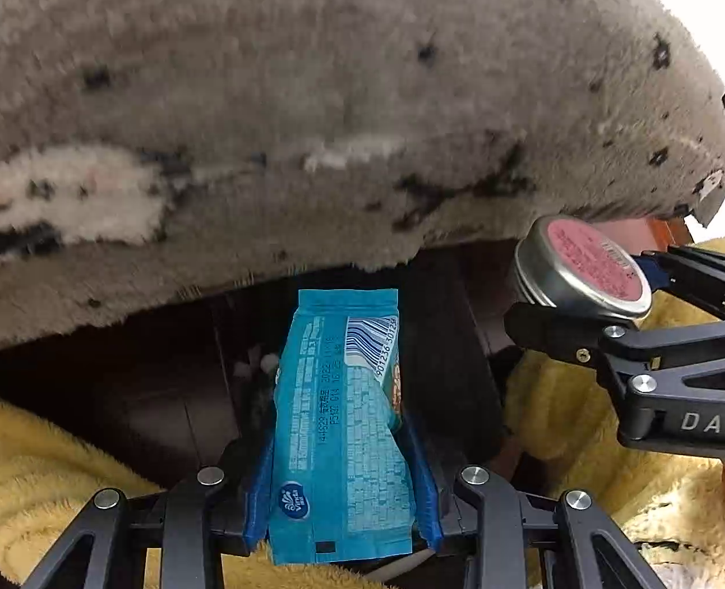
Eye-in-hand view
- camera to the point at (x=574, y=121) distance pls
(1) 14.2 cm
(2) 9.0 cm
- (1)
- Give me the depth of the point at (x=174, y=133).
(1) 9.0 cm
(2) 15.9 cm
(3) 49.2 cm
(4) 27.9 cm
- (1)
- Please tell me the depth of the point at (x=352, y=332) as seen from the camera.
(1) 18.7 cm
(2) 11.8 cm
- (2)
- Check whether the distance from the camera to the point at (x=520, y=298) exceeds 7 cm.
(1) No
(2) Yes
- (2)
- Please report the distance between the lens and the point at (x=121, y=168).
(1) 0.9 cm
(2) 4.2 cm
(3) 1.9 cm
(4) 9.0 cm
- (4)
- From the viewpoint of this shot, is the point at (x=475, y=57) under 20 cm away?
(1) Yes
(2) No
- (1)
